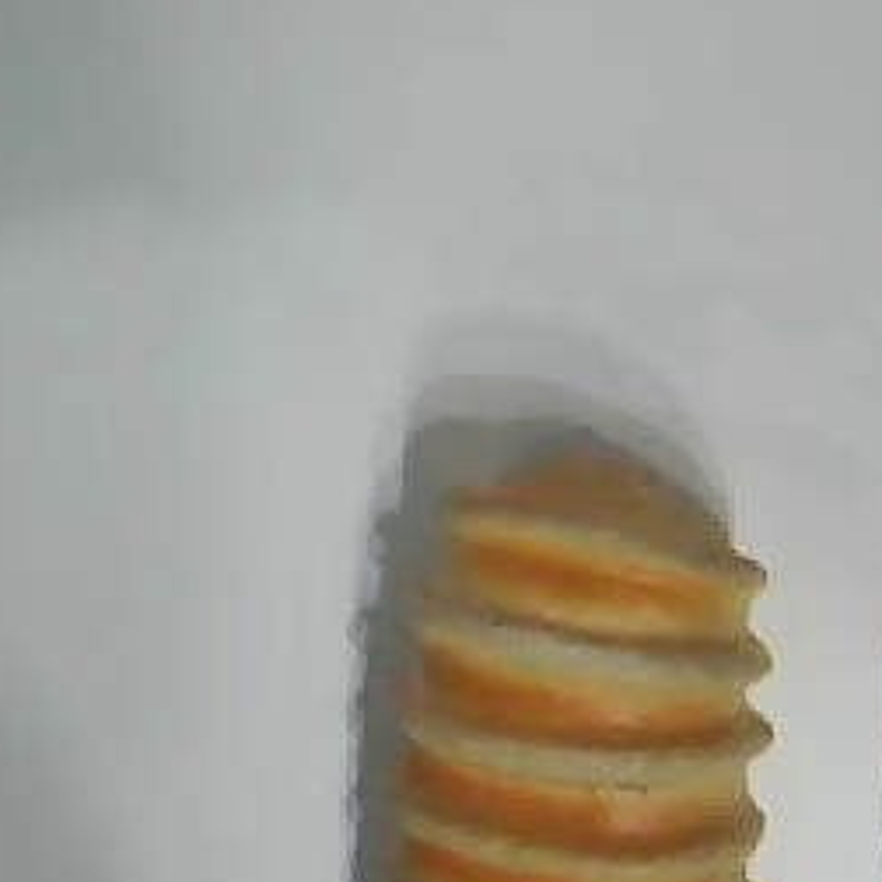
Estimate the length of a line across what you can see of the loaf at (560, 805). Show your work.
Actual size ≈ 5.5 cm
Opposite edges: (400, 799), (757, 813)
Size in pixels = √((757 - 400)² + (813 - 799)²) = 357 px
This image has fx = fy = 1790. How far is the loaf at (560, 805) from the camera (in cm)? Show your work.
Depth = focal length × actual size / size in pixels = 1790 × 5.5 / 357 = 27.6 cm
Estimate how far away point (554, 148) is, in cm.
28.9
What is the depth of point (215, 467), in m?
0.30
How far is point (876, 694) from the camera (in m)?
0.30
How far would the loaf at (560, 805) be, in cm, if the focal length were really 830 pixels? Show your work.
Depth = focal length × actual size / size in pixels = 830 × 5.5 / 357 = 12.8 cm
